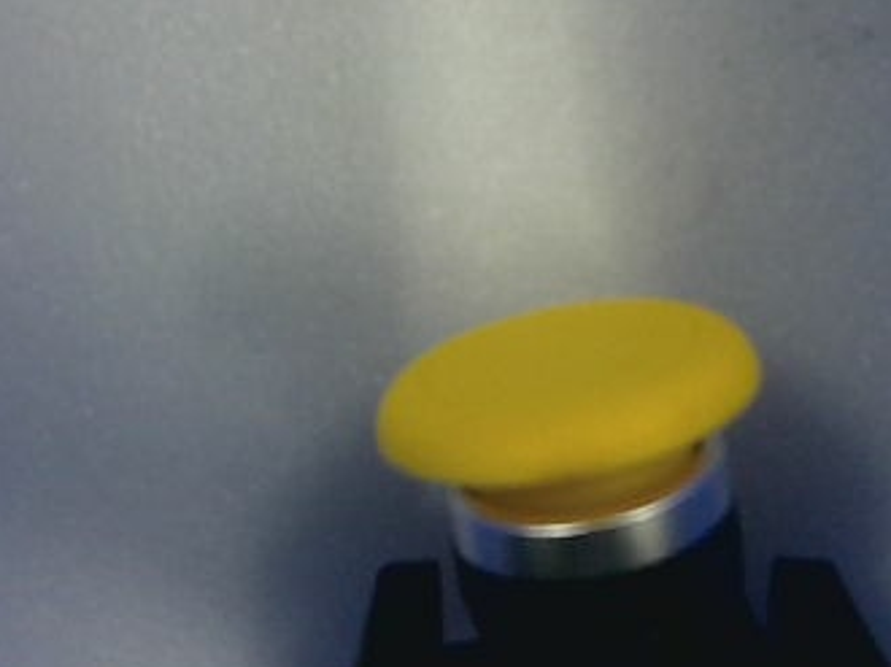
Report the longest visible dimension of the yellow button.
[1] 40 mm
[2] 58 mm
1
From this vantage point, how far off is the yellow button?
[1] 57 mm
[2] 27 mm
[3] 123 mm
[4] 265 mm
3
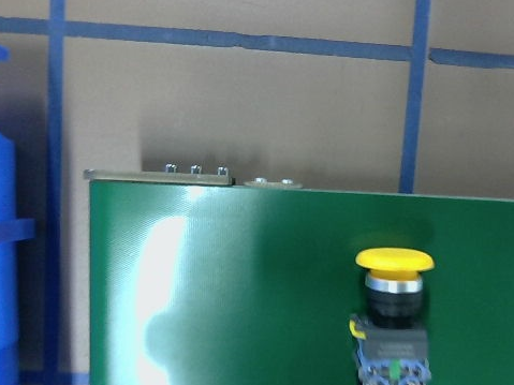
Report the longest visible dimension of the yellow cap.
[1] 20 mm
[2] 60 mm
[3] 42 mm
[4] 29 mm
3
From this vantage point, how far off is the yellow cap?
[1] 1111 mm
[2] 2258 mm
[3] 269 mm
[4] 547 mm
3
